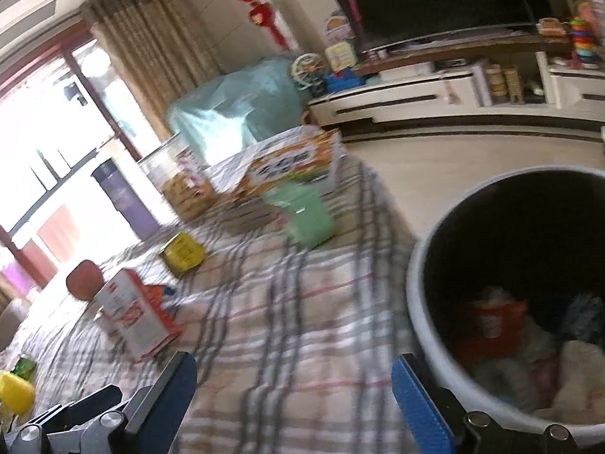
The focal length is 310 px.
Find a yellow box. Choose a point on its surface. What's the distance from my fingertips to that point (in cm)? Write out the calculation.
Where the fingertips would meet: pixel (293, 359), depth: about 12.9 cm
Yellow box: pixel (183, 254), depth: about 36.6 cm
Ahead = object depth - fingertip depth = 36.6 - 12.9 = 23.7 cm
Right of the fingertips: about -13.3 cm
Down from the fingertips: about -6.0 cm
Distance = sqrt(ahead^2 + right^2 + down^2) = sqrt(23.7^2 + (-13.3)^2 + (-6.0)^2) = 27.8 cm
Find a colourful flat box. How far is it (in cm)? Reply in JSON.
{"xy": [290, 164], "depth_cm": 43.1}
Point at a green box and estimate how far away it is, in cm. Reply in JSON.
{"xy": [300, 214], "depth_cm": 27.1}
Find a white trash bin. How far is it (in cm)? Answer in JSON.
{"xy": [548, 315], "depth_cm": 22.6}
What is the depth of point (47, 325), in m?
0.615
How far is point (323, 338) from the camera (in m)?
0.212
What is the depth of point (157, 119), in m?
2.208
